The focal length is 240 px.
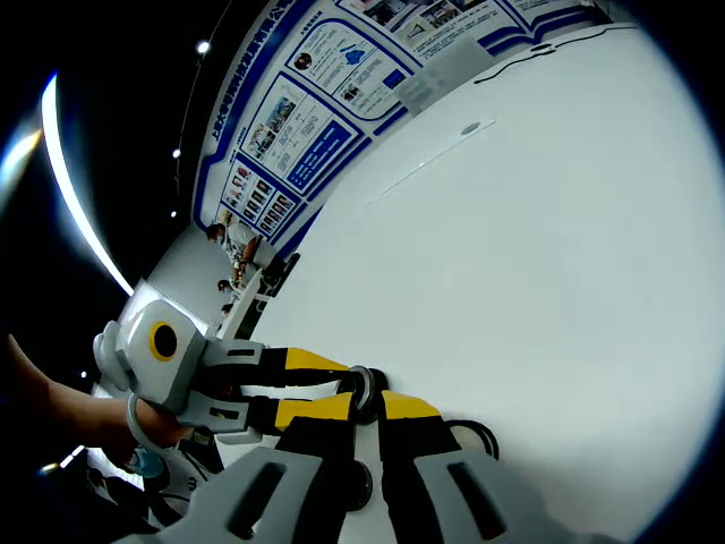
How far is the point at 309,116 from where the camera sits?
1.842 meters

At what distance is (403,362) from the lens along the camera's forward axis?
160mm

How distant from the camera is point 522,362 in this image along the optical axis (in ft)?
0.314

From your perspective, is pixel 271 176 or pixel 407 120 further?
pixel 271 176

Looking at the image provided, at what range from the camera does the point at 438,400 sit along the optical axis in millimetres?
120

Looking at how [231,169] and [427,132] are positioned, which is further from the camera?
[231,169]

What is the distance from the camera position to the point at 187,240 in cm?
372.4

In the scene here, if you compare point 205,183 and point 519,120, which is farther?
point 205,183

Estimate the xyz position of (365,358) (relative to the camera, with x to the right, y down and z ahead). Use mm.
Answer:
(-1, 66, 194)

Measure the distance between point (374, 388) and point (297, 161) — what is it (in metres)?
2.690

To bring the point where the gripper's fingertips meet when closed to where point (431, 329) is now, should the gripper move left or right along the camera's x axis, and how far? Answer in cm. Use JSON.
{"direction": "right", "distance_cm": 4.0}

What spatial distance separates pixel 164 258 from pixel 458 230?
508.8cm

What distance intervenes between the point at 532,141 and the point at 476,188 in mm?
91

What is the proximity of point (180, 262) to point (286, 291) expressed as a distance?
4510 mm

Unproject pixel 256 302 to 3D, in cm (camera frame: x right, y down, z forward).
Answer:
(-100.1, 19.9, 200.9)

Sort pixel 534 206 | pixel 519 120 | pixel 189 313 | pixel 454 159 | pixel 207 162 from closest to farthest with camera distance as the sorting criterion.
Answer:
pixel 534 206 → pixel 519 120 → pixel 454 159 → pixel 207 162 → pixel 189 313

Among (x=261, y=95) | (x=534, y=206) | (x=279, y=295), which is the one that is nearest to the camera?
(x=534, y=206)

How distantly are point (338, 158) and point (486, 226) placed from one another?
7.840ft

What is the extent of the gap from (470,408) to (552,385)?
0.044 meters

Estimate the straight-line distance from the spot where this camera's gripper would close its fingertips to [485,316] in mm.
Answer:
78

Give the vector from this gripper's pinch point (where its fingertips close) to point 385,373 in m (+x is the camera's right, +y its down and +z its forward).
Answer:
(0.010, 0.007, 0.041)

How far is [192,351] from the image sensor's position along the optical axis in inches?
5.68

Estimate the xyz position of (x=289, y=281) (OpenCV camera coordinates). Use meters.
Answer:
(-0.205, 0.004, 0.612)

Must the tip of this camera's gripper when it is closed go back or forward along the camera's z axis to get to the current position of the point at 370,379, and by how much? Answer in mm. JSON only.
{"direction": "forward", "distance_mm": 23}

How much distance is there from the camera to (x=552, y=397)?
0.073 m

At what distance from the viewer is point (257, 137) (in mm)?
2119

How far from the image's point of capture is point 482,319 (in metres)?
0.132
